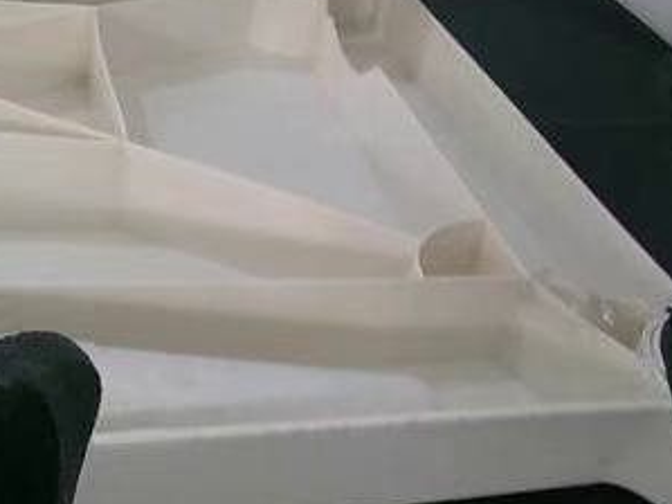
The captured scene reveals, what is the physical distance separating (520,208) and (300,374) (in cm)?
13.7

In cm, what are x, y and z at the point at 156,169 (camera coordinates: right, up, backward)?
(-5.4, 2.4, -27.5)

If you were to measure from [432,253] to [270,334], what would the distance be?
6.5 centimetres

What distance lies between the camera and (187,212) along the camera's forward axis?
27.9cm

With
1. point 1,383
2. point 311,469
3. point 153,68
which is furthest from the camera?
point 153,68

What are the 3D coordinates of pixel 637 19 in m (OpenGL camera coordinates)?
(0.196, 0.151, -0.601)

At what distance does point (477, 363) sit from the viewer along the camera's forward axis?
0.882 ft

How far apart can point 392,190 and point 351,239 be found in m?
0.069

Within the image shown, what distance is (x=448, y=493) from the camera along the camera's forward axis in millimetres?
227

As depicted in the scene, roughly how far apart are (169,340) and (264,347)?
0.029m

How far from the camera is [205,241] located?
28.2cm

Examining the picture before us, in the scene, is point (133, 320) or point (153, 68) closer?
point (133, 320)

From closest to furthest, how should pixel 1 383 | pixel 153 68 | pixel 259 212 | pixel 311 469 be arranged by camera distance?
pixel 1 383 → pixel 311 469 → pixel 259 212 → pixel 153 68

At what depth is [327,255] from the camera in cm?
28.2

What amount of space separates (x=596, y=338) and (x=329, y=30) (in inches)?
8.22

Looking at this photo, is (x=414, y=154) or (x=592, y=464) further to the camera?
(x=414, y=154)

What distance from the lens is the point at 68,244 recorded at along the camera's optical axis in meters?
0.273

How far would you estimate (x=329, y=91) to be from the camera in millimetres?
396

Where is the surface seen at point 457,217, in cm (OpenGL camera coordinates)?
(4.1, 1.1, -30.8)

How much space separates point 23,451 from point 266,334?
165mm

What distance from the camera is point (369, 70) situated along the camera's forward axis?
15.77 inches

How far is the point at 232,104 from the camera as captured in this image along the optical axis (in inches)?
14.60

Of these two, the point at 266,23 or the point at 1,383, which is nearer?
the point at 1,383
